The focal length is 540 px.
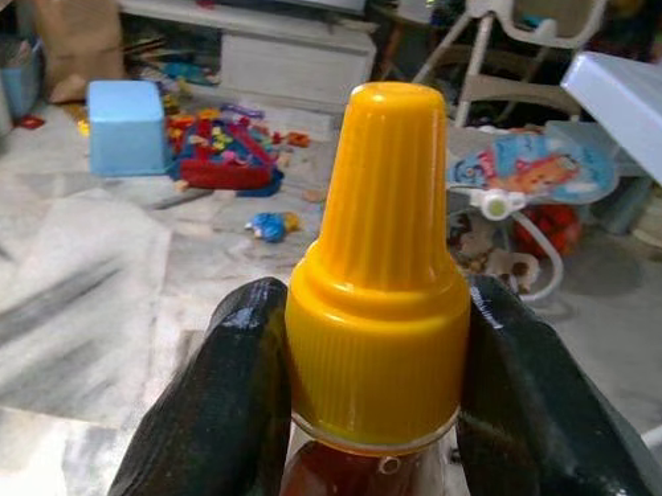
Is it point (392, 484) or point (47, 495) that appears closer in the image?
point (392, 484)

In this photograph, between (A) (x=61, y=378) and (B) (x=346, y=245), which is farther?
(A) (x=61, y=378)

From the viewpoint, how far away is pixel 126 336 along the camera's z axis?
1.10 metres

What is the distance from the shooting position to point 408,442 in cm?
7.9

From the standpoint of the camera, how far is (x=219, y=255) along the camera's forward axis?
1.35 metres

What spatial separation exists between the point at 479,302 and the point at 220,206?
1482 millimetres

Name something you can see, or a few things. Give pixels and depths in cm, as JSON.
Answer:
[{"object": "sauce bottle", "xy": [375, 287], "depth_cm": 7.1}]

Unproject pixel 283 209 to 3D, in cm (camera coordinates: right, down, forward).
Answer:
(-13.9, -11.1, 156.6)

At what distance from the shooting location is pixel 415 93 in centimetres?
6.9

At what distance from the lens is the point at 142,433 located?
2.38 inches

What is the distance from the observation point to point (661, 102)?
22.71 inches

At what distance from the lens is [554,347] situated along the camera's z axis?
0.236 ft

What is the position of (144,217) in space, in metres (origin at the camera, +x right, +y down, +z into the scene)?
(-0.496, -0.080, 1.419)

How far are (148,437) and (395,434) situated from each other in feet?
0.12

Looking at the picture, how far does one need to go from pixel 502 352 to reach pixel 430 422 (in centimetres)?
1.6

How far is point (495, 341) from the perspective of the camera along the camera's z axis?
0.244 feet

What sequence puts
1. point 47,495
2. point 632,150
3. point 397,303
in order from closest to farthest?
point 397,303 → point 632,150 → point 47,495

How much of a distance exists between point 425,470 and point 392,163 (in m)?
0.05
